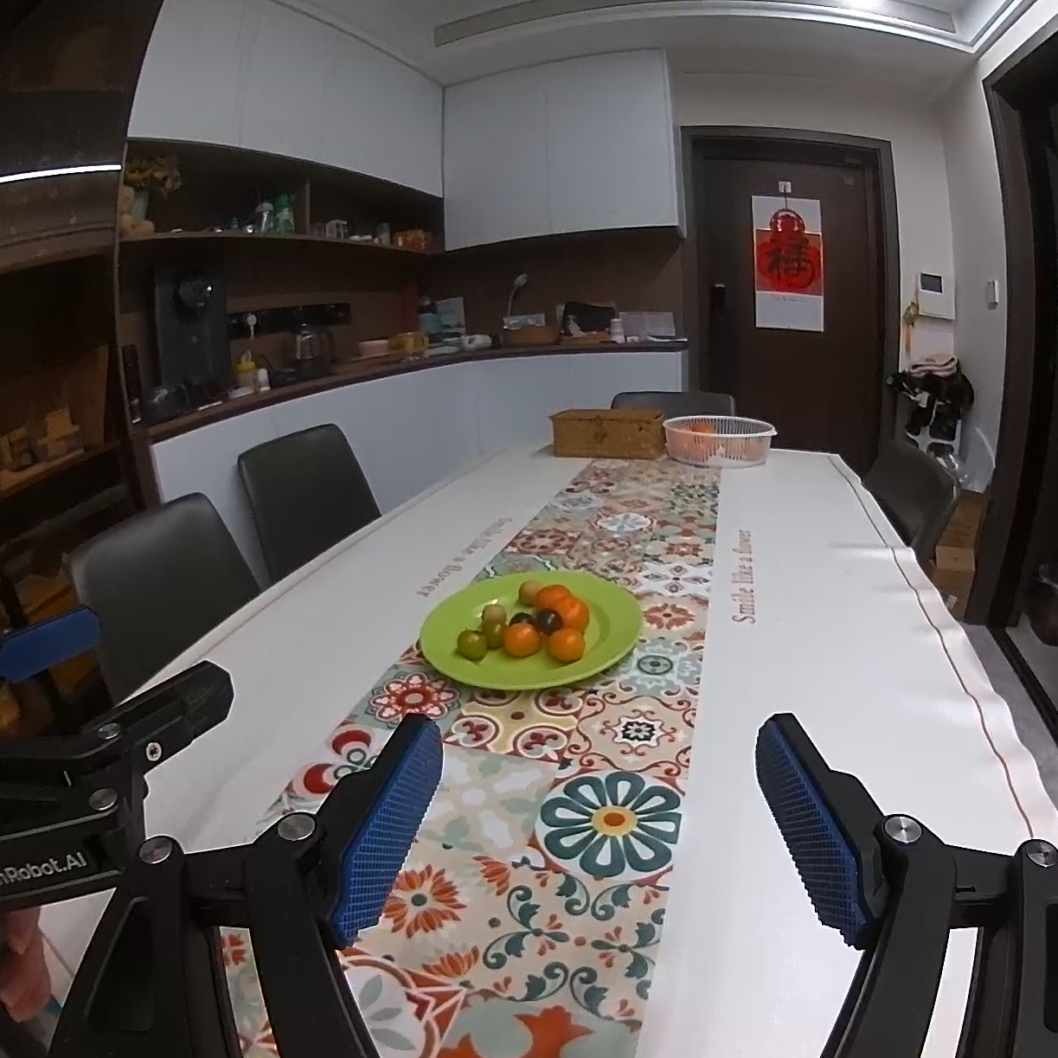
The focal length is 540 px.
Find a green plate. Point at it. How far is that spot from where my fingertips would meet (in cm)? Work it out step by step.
Where the fingertips would meet: at (604, 720), depth ≈ 12.9 cm
Green plate: at (613, 628), depth ≈ 52.1 cm
Ahead = object depth - fingertip depth = 52.1 - 12.9 = 39.2 cm
Right of the fingertips ≈ 1.2 cm
Down from the fingertips ≈ 1.7 cm
Distance = √(ahead² + right² + down²) = √(39.2² + 1.2² + 1.7²) = 39.3 cm
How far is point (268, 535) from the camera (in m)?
1.073
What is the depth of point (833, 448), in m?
2.424
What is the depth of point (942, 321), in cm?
185.7
